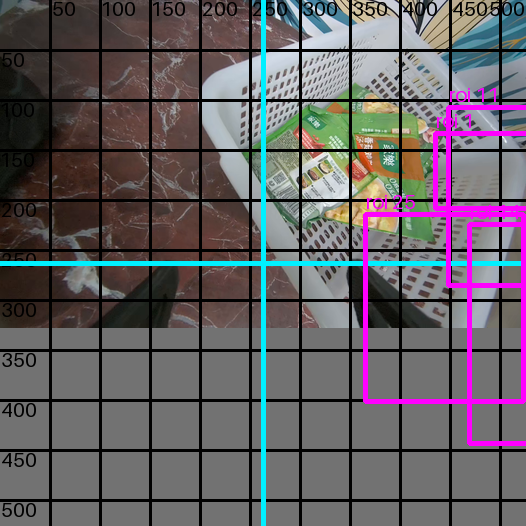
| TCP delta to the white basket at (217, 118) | 33 mm left, 54 mm up, 71 mm forward |
